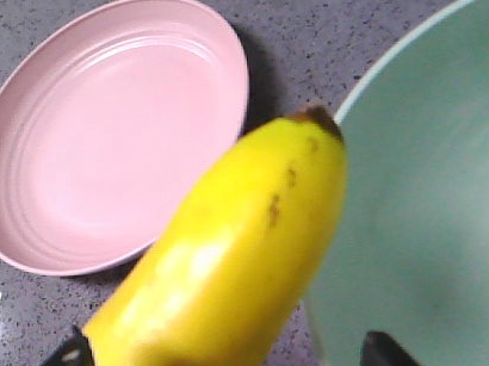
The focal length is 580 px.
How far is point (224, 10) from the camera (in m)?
0.394
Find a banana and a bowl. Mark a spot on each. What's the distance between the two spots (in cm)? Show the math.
Banana: pixel (183, 336), depth: about 12.9 cm
Bowl: pixel (103, 128), depth: about 38.5 cm
Difference in the image plane: about 11.0 cm
Depth difference = 38.5 - 12.9 = 25.6 cm
Straight-line distance = sqrt(difference in the image plane^2 + depth difference^2) = sqrt(11.0^2 + 25.6^2) = 27.9 cm
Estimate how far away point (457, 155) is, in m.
0.243
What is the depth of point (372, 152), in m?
0.222
